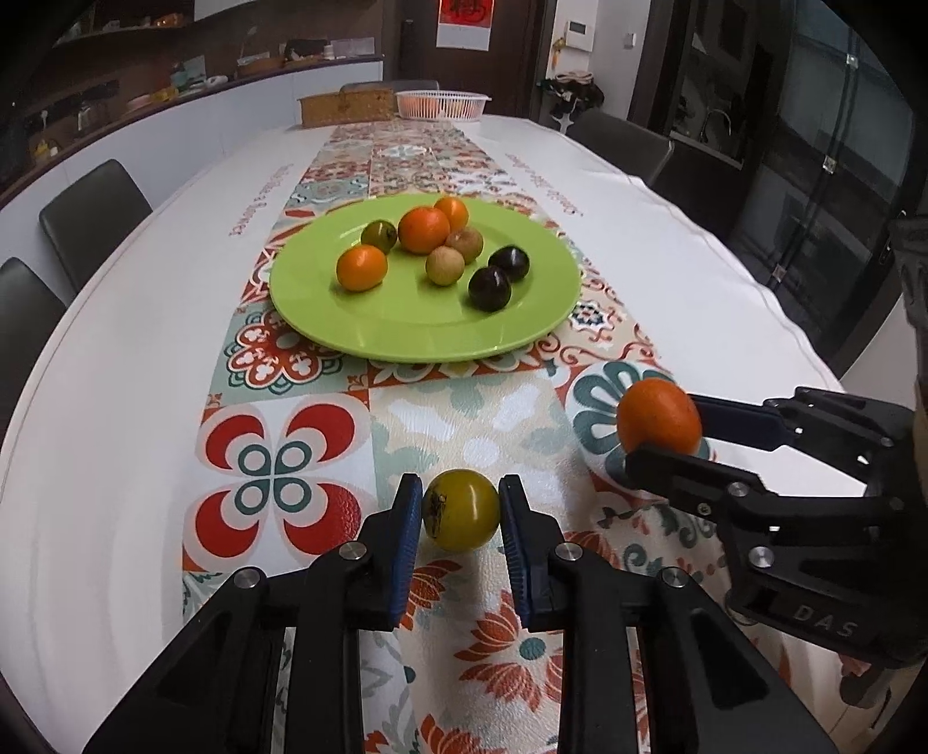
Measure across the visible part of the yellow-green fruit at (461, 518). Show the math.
Actual span: about 2.9 cm
Edges: (461, 468), (461, 553)
Span in pixels = 553 - 468 = 85 px
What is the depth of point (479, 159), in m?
0.476
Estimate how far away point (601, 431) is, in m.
0.176
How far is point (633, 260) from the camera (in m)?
0.304
